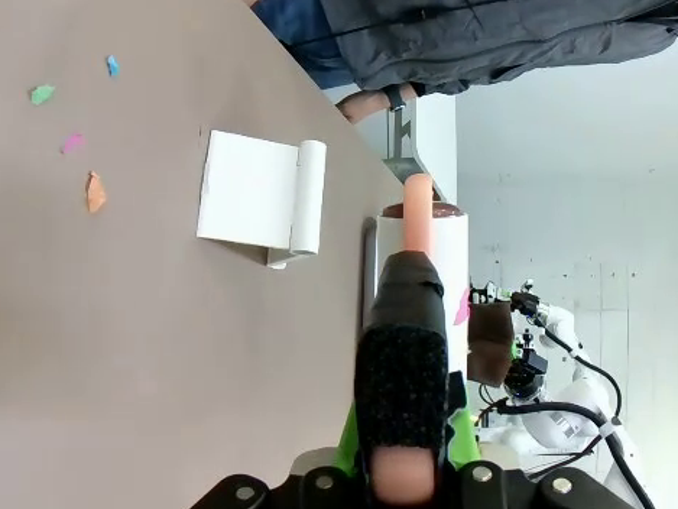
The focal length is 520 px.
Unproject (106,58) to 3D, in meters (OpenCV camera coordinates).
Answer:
(-0.174, -0.144, 0.345)

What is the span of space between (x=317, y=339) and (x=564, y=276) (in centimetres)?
344.4

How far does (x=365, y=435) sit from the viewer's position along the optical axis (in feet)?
0.328

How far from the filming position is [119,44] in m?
0.355

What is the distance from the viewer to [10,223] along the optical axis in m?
0.276

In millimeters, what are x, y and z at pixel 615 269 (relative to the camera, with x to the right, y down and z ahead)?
(2047, 118, 3536)

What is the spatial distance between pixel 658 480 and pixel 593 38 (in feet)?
12.008

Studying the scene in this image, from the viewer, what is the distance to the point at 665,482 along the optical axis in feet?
10.042

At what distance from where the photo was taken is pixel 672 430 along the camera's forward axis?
3.128 m

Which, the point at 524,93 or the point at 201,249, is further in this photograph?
the point at 524,93

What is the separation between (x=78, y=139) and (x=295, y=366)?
39.1 cm

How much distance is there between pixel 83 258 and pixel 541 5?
0.676 metres

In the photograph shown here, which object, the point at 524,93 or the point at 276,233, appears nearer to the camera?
the point at 276,233

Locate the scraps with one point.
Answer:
(78, 139)

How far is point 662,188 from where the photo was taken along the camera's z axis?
3464 mm

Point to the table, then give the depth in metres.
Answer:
(49,372), 0.301 metres

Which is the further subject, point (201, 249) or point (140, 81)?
point (201, 249)

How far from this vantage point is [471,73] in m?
0.838

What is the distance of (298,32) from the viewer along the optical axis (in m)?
0.778
